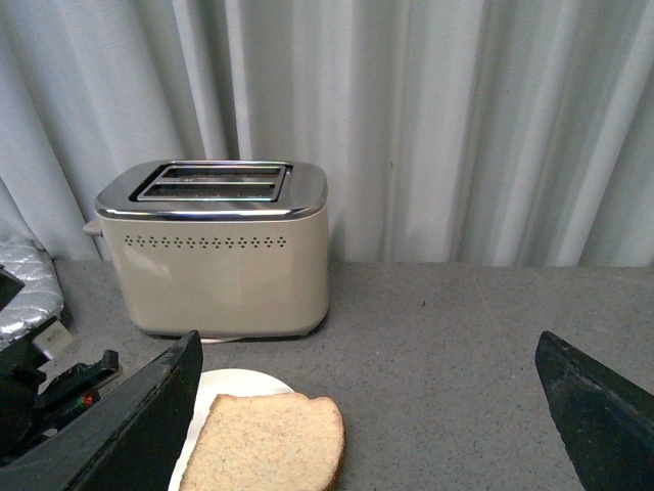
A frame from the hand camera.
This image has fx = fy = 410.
### Locate the pale curtain and estimate the distance from the camera (mm). Write "not visible" for anything that's not in the picture.
(429, 123), 570 millimeters

### Estimate the camera's range to the spot at (344, 341). [mm] No need to be exact. Answer in a sentence.
The photo places the spot at (344, 341) at a depth of 507 millimeters.

### How far is the plate from me, looking through this camera (mm)? No need to be exact. Answer in a sentence. Write "not visible" for anything that's not in the picture.
The distance from the camera to the plate is 435 millimeters.

### Which object lies further away from the lens, the spot at (12, 124) or the toaster at (220, 261)? Answer in a sentence. Write "not visible" for anything that's not in the picture.
Comparing the spot at (12, 124) with the toaster at (220, 261), the object at greater depth is the spot at (12, 124).

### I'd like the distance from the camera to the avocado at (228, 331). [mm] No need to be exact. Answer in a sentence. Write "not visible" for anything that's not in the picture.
not visible

### Can you see the bread?
Yes

